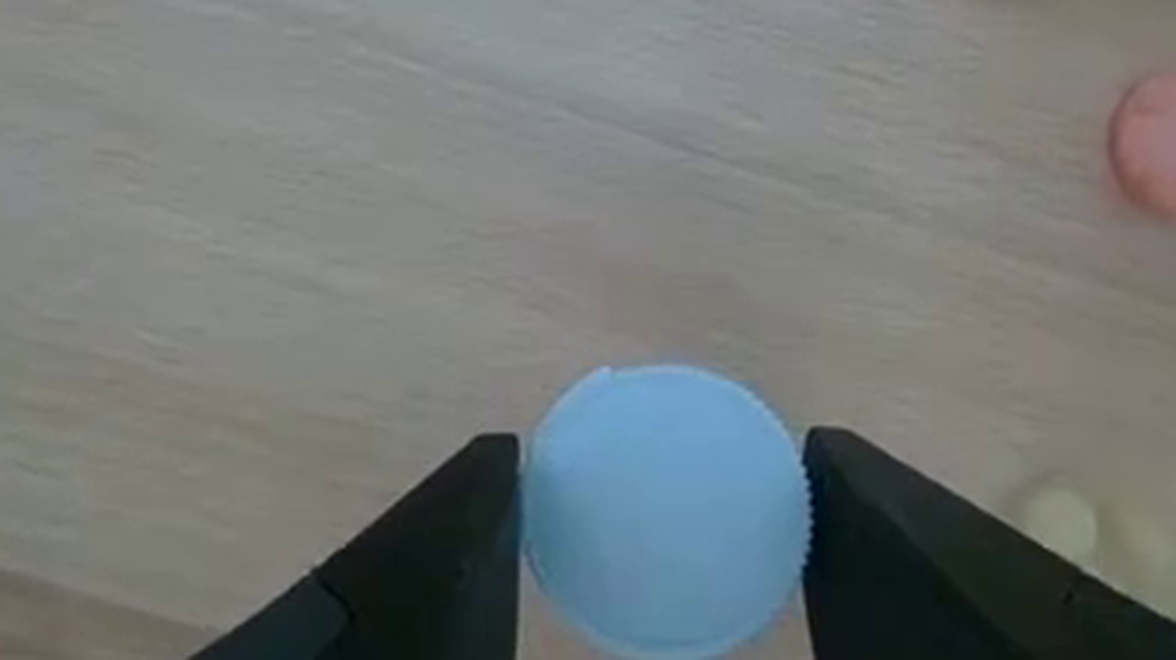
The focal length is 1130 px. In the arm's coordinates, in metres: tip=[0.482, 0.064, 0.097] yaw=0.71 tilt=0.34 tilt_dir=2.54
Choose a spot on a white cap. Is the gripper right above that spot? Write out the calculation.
White cap: pixel (668, 494)
Spot straight below the gripper: (655, 480)
Gap right in the picture ≈ 0.001 m
Gap up in the picture ≈ 0.002 m
Picture right, in the arm's axes = (cos(yaw), sin(yaw)) = (cos(0.71), sin(0.71)) = (0.758, 0.652)
Picture up, in the arm's axes = (-sin(yaw), cos(yaw)) = (-0.652, 0.758)
Move = gap right × picture right + gap up × picture up = 0.001 × (0.758, 0.652) + 0.002 × (-0.652, 0.758) = (-0.001, 0.002) m
Target = tip + move = (0.482, 0.064) + (-0.001, 0.002) = (0.481, 0.066) m
Distance to move = √((-0.001)² + 0.002²) = 0.002 m
Lined up (within 0.02 m)? 0.002 < 0.02, so yes
